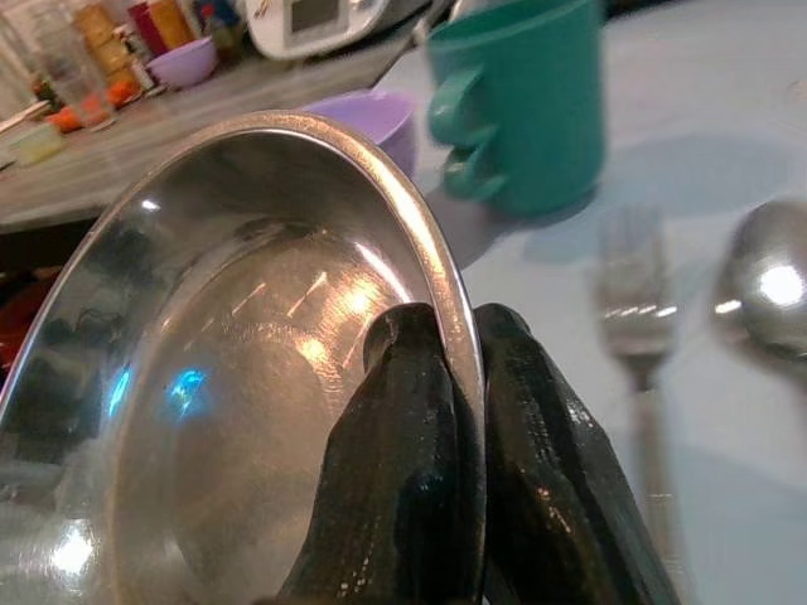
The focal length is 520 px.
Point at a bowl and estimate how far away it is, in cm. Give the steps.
Location: (189, 63)
Edge pixels: (158, 78), (216, 53)
Apparent size = √((216 − 158)² + (78 − 53)²) = 63 px
Actual size ≈ 12.3 cm
Depth = focal length × actual size / apparent size = 520 × 12.3 / 63 = 101.5 cm
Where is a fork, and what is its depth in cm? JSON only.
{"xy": [637, 309], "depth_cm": 17.8}
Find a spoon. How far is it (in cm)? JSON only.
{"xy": [763, 280], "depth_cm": 16.5}
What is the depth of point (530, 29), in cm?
19.3
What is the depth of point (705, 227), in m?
0.22
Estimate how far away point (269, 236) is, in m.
0.15
